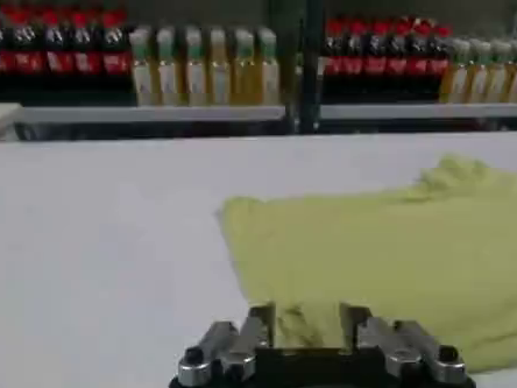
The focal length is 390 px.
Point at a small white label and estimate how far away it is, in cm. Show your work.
Position in the image: (141, 71)
Edge pixels: (140, 67), (146, 104)
Apparent span = sqrt((146 - 140)**2 + (104 - 67)**2) = 37 px
Actual span ~ 9.9 cm
Depth = focal length * actual span / apparent span = 390 * 9.9 / 37 = 104.4 cm
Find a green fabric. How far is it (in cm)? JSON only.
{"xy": [503, 256], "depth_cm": 37.7}
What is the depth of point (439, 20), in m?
1.466
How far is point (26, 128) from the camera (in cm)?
129.6
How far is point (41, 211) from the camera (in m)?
0.425
